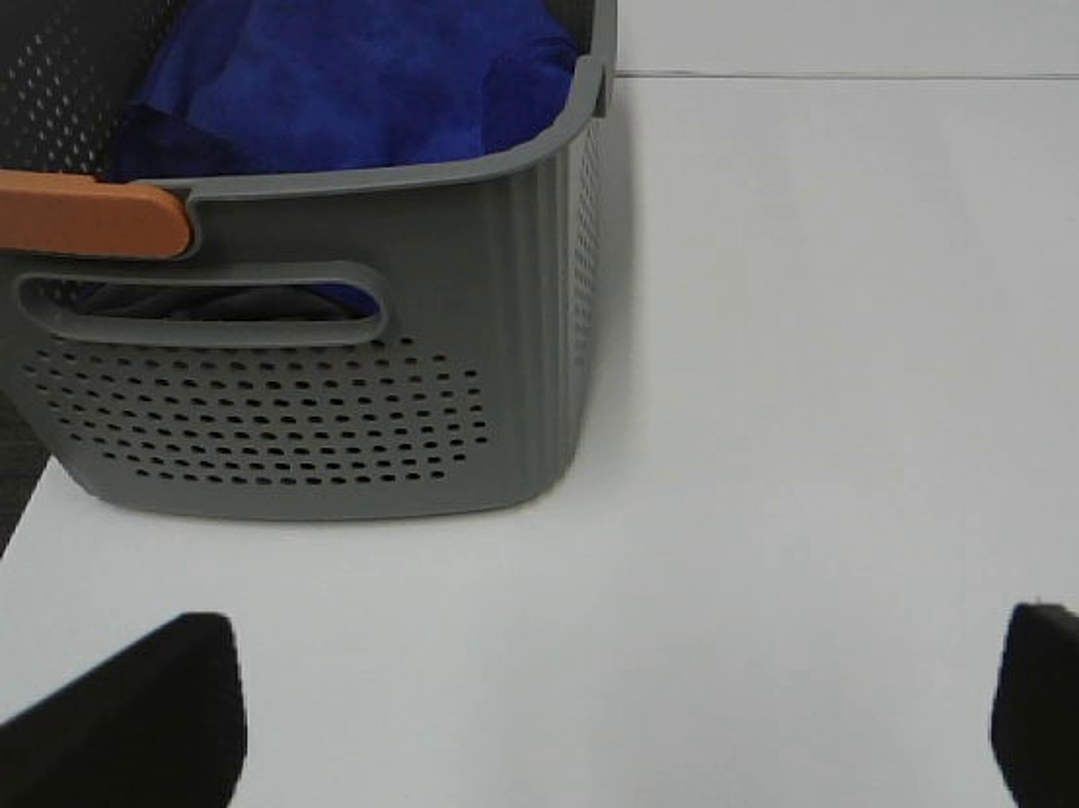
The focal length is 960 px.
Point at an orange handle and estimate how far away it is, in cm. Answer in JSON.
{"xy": [86, 215], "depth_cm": 28.2}
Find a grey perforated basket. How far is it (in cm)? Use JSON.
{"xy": [330, 421], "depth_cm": 36.6}
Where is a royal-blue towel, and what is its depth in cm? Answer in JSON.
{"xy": [361, 80], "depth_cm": 49.3}
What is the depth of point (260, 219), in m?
0.289
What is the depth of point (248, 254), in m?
0.299
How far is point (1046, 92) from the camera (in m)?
0.676
